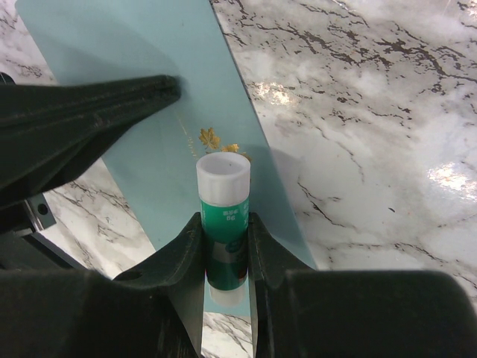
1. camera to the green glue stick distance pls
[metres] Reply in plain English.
The green glue stick sits about 0.102 m away.
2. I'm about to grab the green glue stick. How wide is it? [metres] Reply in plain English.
Around 0.017 m across.
